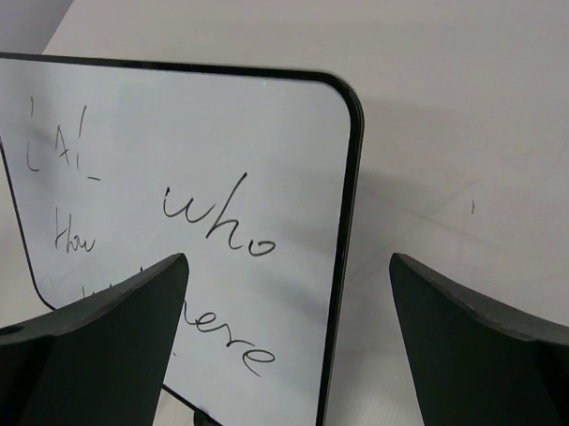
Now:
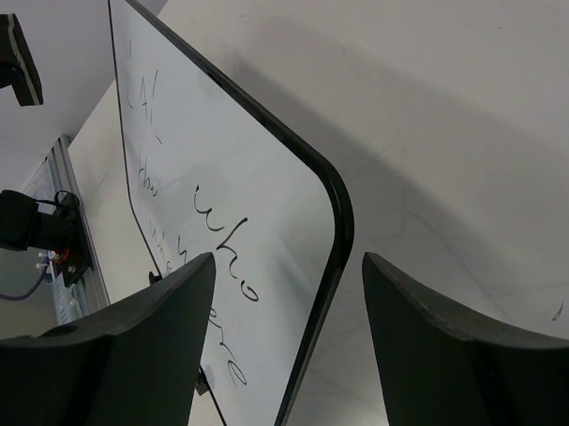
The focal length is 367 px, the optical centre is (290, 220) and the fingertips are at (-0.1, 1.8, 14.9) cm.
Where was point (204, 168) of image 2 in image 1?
[176, 162]
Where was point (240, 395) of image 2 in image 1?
[268, 381]
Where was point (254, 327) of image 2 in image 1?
[276, 279]
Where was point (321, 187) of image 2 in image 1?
[329, 91]
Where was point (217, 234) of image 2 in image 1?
[204, 221]
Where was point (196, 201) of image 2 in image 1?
[166, 207]
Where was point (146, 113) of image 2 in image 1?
[68, 162]
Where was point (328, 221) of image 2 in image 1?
[341, 117]
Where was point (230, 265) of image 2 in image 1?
[229, 238]
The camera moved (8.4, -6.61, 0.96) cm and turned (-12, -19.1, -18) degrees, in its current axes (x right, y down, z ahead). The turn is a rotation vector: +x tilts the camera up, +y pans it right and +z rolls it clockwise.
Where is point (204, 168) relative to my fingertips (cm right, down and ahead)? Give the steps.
Match in image 1: (176, 162)
Lens distortion: small
Without the rotation = (176, 162) rotated by (12, 19.1, 18) degrees = (333, 69)
Parallax in x = 333 - 204 = 129 px
Pixels from centre = 333 - 290 = 43 px
Depth = (focal length · move right - pixels from centre · move ahead) / parallax = (367 · 8.4 - 43 · 0.96) / 129 = (3082.8 - 41.28) / 129 = 3041.52 / 129 = 23.6 cm
Right of the camera = (x - centre x) · depth / focal length = (204 - 290) · 23.6 / 367 = -5.5 cm
Down from the camera = (y - centre y) · depth / focal length = (168 - 220) · 23.6 / 367 = -3.3 cm
Offset = (right, down, depth) - fingertips = (-5.5, -3.3, 23.6) - (-0.1, 1.8, 14.9) = (-5.4, -5.1, 8.7) cm
If I closed now, would that point be between the fingertips? no
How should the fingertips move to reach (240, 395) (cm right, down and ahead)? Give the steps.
Match in image 1: (268, 381)
Lens distortion: small
Without the rotation = (268, 381) rotated by (12, 19.1, 18) degrees = (353, 303)
Parallax in x = 353 - 240 = 113 px
Pixels from centre = 353 - 290 = 63 px
Depth = (focal length · move right - pixels from centre · move ahead) / parallax = (367 · 8.4 - 63 · 0.96) / 113 = (3082.8 - 60.48) / 113 = 3022.32 / 113 = 26.7 cm
Right of the camera ≈ -3.7 cm
Down from the camera ≈ 12.9 cm
Offset = (right, down, depth) - fingertips = (-3.7, 12.9, 26.7) - (-0.1, 1.8, 14.9) = (-3.6, 11.1, 11.8) cm
If I closed now, would that point be between the fingertips? no
